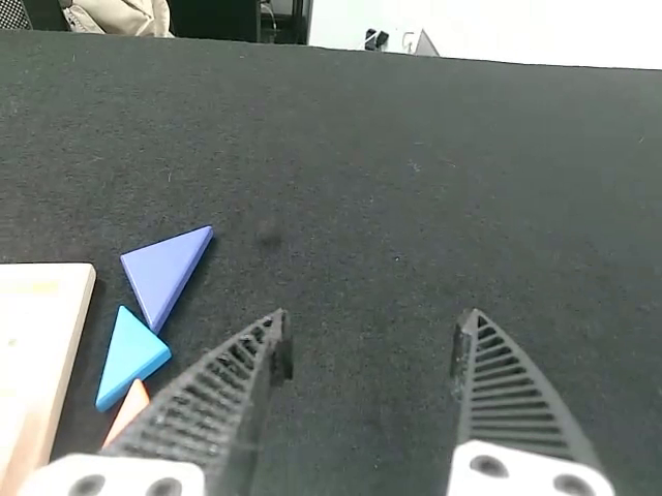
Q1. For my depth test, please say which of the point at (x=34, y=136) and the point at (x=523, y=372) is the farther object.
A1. the point at (x=34, y=136)

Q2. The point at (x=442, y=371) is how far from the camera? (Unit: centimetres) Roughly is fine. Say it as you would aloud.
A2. twenty-one centimetres

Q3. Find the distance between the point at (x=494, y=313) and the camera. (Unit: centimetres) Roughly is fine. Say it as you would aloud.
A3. twenty-three centimetres

